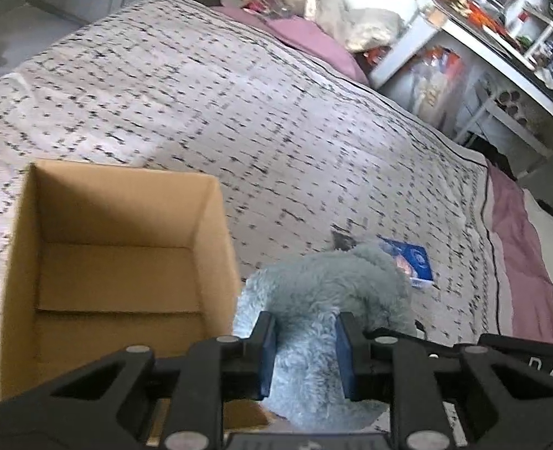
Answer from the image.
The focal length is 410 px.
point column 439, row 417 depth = 65 mm
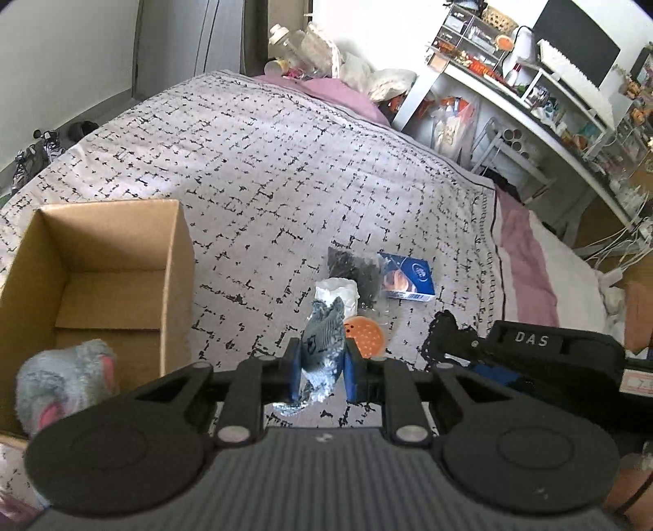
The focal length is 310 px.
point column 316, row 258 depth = 340 mm
